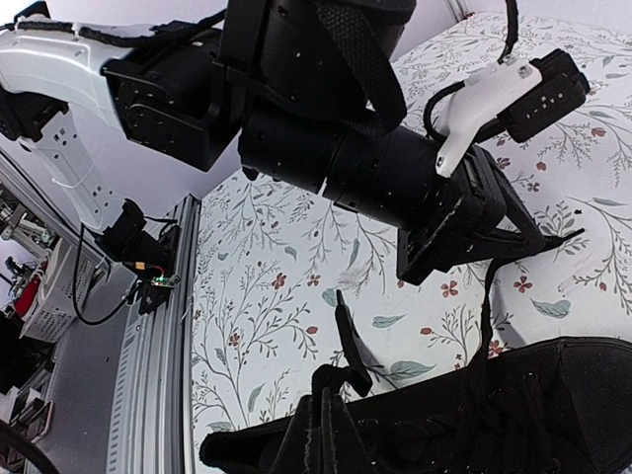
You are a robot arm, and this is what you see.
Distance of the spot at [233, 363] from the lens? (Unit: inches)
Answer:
About 12.0in from the camera.
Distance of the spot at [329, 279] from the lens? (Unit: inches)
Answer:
About 12.1in from the camera.
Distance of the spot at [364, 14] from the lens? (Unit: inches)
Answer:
About 3.7in from the camera.
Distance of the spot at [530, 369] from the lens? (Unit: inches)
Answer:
About 5.3in from the camera.
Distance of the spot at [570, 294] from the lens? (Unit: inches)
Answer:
About 6.8in from the camera.
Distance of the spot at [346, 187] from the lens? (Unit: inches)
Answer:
About 6.7in from the camera.
